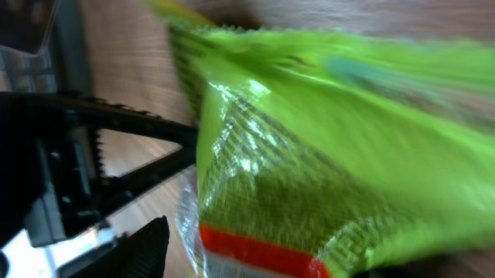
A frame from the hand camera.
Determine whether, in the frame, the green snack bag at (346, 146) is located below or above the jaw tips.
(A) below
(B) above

B

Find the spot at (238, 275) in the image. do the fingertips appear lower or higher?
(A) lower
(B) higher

B

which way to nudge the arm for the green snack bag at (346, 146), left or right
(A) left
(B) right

B

